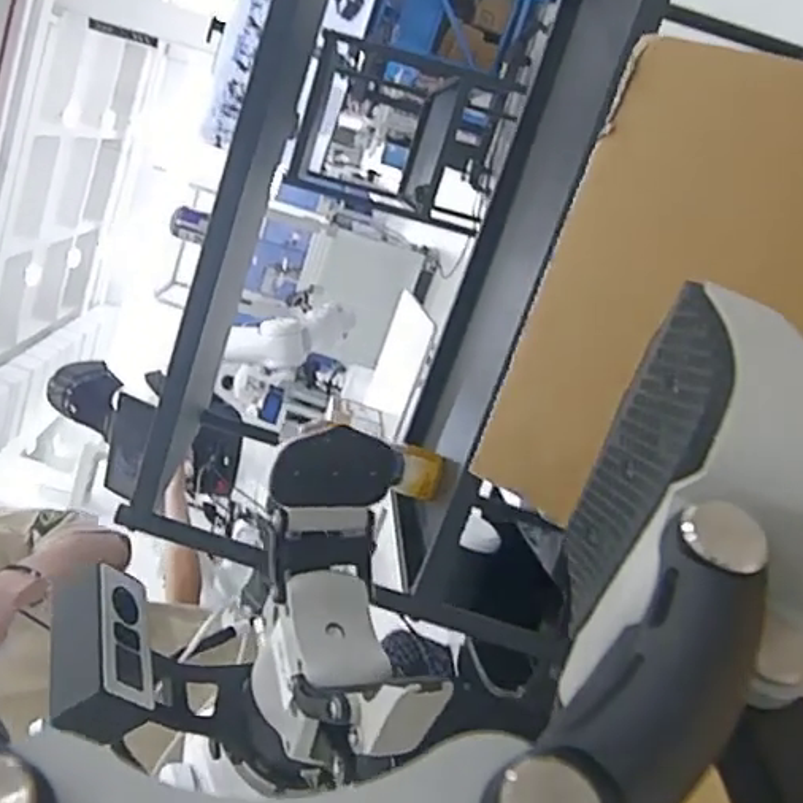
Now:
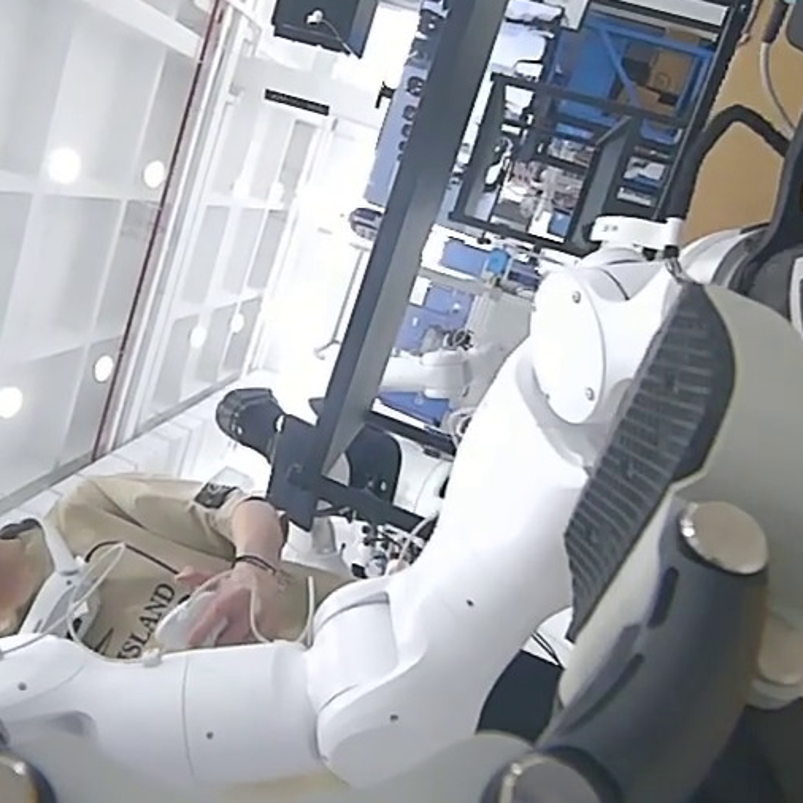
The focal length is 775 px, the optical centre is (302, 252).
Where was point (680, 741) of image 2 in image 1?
on the gripper
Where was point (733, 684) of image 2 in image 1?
on the gripper
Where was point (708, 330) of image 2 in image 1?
on the gripper
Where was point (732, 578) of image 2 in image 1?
on the gripper
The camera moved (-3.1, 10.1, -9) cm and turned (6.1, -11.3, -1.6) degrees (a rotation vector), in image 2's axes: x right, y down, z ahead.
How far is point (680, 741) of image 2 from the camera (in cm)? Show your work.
In image 1: it moves with the camera, so can't triangulate
Depth by eye ≈ 6.4 cm
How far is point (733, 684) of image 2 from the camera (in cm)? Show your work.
In image 1: it moves with the camera, so can't triangulate
Depth by eye ≈ 6.8 cm
